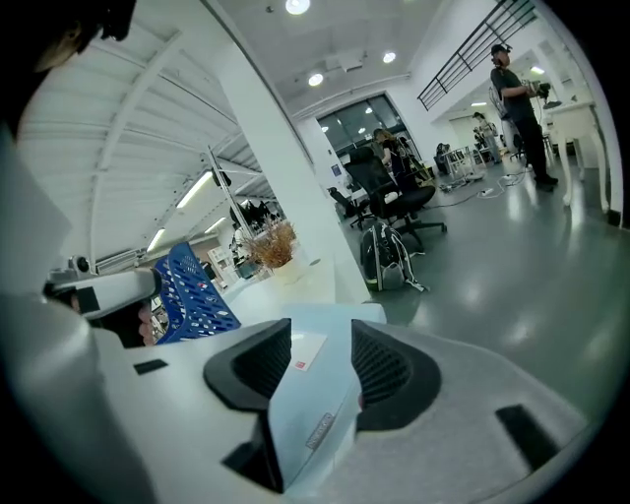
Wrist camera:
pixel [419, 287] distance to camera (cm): 76.7
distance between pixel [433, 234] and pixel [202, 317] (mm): 1773
